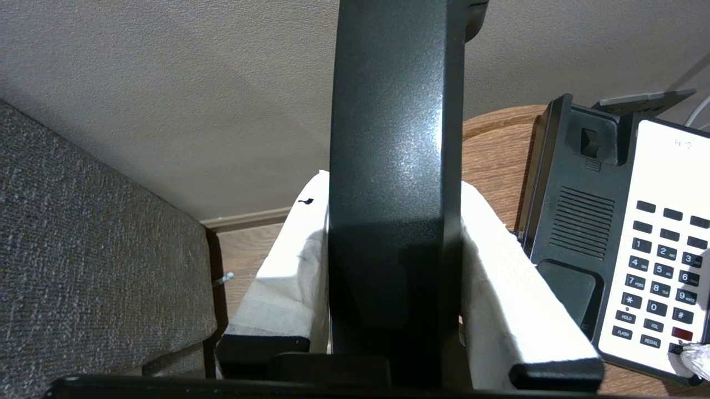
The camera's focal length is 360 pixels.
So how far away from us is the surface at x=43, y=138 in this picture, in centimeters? 37.3 cm
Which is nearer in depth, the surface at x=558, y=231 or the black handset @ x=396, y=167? the black handset @ x=396, y=167
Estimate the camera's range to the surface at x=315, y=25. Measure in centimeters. 33.6 cm
